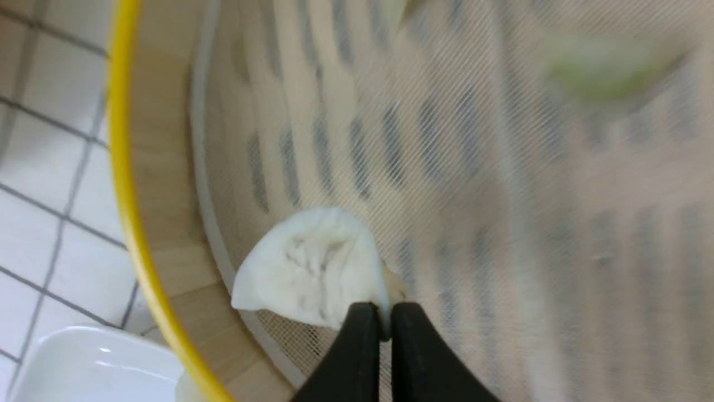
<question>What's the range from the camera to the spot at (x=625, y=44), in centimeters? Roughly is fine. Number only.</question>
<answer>18</answer>
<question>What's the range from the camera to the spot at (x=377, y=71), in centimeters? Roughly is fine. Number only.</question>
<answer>19</answer>
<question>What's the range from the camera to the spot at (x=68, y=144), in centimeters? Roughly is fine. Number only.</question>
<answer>22</answer>
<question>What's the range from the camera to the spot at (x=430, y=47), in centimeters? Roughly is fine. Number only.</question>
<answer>19</answer>
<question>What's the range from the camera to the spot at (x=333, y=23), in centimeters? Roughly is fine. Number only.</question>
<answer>19</answer>
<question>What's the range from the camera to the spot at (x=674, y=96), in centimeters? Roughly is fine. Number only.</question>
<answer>18</answer>
